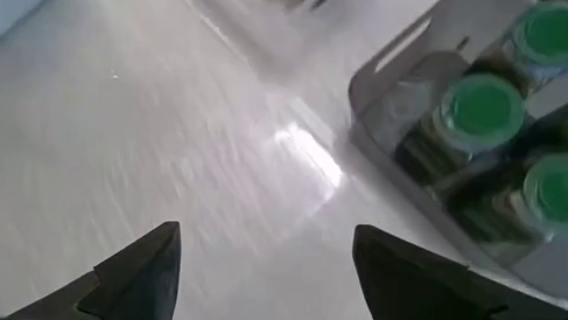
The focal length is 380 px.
the green-lidded jar at pixel (476, 119) side-to-side offset from the fingertips - Right by 13 centimetres.
the grey jar tray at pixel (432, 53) vertical misalignment, end effector frame - Up by 4 centimetres.
sensor-to-small green-labelled container at pixel (540, 204) distance - 20 centimetres.
forward gap from fingertips along the gripper's pointing direction to the green-lidded jar at pixel (476, 119) - 12 centimetres.
the grey jar tray approach depth from the gripper tips - 26 centimetres.
sideways offset of the grey jar tray from fingertips - Right by 17 centimetres.
the small green-labelled container at pixel (540, 204) left-right relation to gripper - Right.
